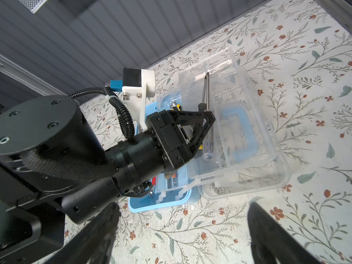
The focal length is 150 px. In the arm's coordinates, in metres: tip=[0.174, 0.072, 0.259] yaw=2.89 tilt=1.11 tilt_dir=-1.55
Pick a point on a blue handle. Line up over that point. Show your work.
Blue handle: pixel (247, 131)
Going straight down, the gripper lands at: (247, 223)
Error right in the picture ~ 0.038 m
Error up in the picture ~ 0.170 m
Picture right, in the arm's axes = (cos(yaw), sin(yaw)) = (cos(2.89), sin(2.89)) = (-0.969, 0.249)
Picture up, in the arm's axes = (-sin(yaw), cos(yaw)) = (-0.249, -0.969)
Move = error right * picture right + error up * picture up = 0.038 * (-0.969, 0.249) + 0.170 * (-0.249, -0.969) = (-0.079, -0.155) m
Target = tip + move = (0.174, 0.072) + (-0.079, -0.155) = (0.095, -0.083) m
Distance to move = sqrt((-0.079)**2 + (-0.155)**2) = 0.174 m
Lined up to begin with (within 0.02 m)? 0.174 >= 0.02, so no
